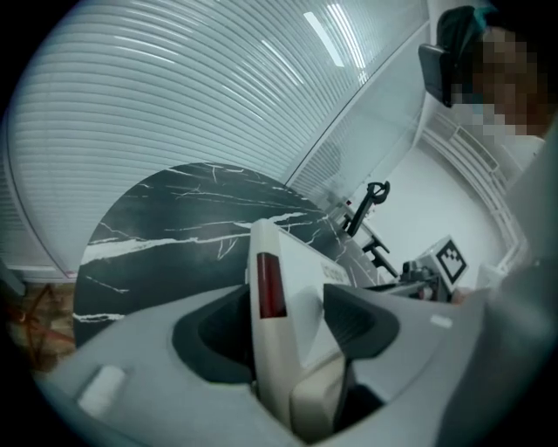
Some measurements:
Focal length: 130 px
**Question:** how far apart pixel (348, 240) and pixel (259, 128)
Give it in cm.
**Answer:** 58.4 cm.

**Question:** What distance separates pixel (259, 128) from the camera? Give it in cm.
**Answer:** 40.1 cm.

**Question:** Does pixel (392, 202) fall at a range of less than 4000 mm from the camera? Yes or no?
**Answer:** Yes.

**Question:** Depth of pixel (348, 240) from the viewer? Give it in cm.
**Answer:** 56.1 cm.

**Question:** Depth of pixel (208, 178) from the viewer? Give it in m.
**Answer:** 0.259 m.

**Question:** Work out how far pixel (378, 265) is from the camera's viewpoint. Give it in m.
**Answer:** 0.670 m.

